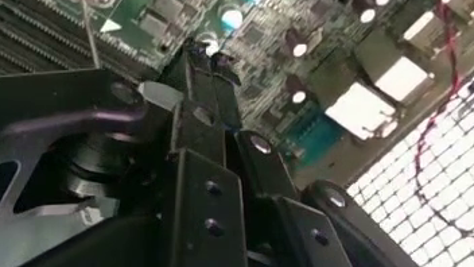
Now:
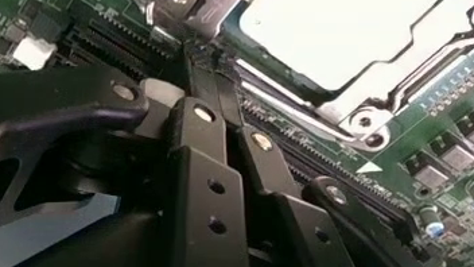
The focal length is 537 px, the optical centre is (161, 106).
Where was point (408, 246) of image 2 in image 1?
hidden
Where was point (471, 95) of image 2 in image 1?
out of view
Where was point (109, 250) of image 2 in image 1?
on the gripper
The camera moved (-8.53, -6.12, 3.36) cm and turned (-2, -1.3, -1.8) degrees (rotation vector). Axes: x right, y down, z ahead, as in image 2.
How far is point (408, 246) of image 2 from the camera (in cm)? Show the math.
Match in image 1: hidden, so can't triangulate
Depth ≈ 18.6 cm
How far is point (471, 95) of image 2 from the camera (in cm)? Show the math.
Match in image 1: out of view, so can't triangulate
Depth ≈ 16.2 cm
